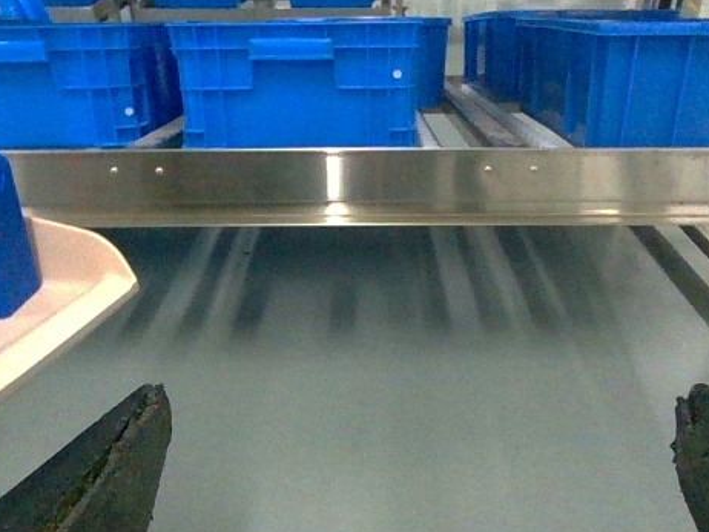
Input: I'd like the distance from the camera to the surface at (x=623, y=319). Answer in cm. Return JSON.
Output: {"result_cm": 108.8}
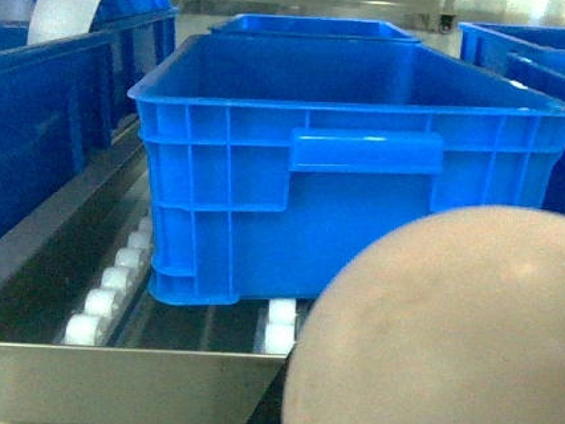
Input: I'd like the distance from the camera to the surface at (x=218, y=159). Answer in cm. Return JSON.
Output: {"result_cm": 37.7}
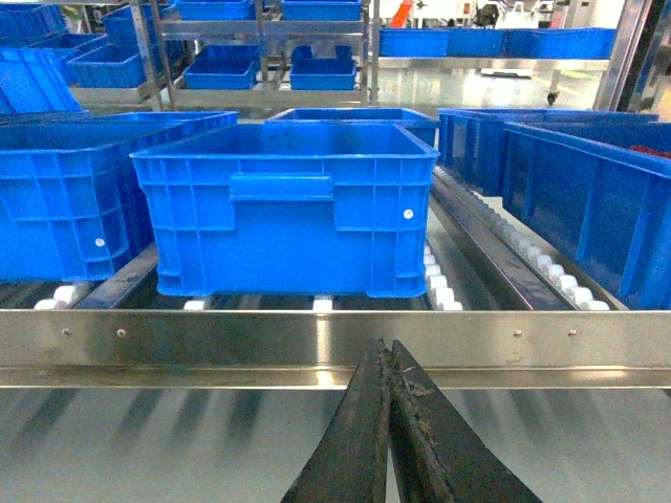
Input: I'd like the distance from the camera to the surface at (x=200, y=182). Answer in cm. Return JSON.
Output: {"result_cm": 43.1}
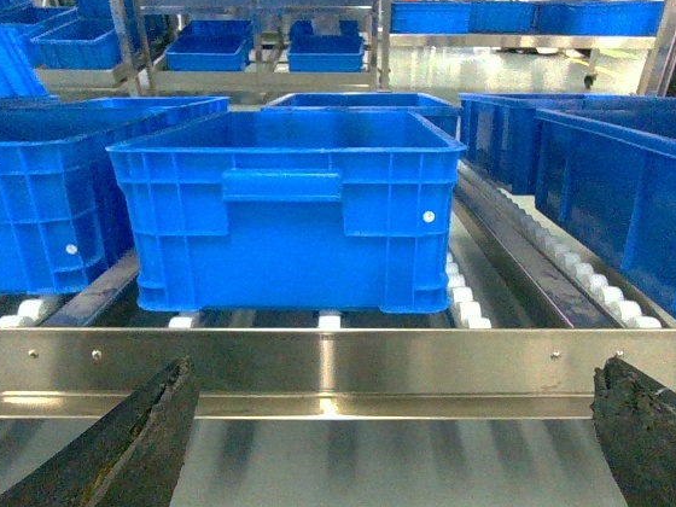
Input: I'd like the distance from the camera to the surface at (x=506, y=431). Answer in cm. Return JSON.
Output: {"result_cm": 78.9}
